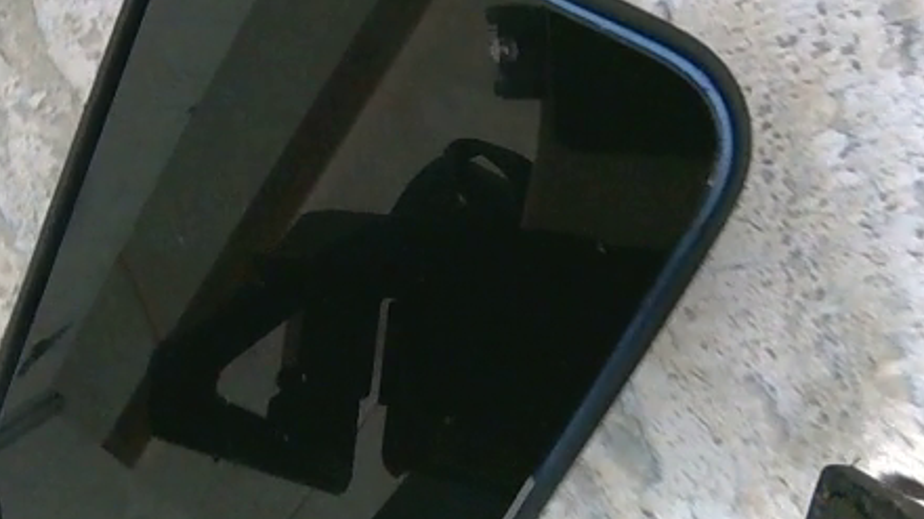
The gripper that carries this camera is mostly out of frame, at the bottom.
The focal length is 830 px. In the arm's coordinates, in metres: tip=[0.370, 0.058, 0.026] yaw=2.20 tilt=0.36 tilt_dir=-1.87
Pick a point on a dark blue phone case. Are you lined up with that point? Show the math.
Dark blue phone case: pixel (383, 320)
Spot straight below the gripper: (423, 480)
Offset right in the picture ≈ -0.005 m
Offset up in the picture ≈ 0.020 m
Picture right, in the arm's axes = (cos(yaw), sin(yaw)) = (cos(2.20), sin(2.20)) = (-0.589, 0.808)
Picture up, in the arm's axes = (-sin(yaw), cos(yaw)) = (-0.808, -0.589)
Move = offset right * picture right + offset up * picture up = -0.005 * (-0.589, 0.808) + 0.020 * (-0.808, -0.589) = (-0.013, -0.016) m
Goal = tip + move = (0.370, 0.058) + (-0.013, -0.016) = (0.357, 0.042) m
Distance to move = sqrt((-0.013)^2 + (-0.016)^2) = 0.021 m
Lined up (within 0.02 m)? 0.021 >= 0.02, so no
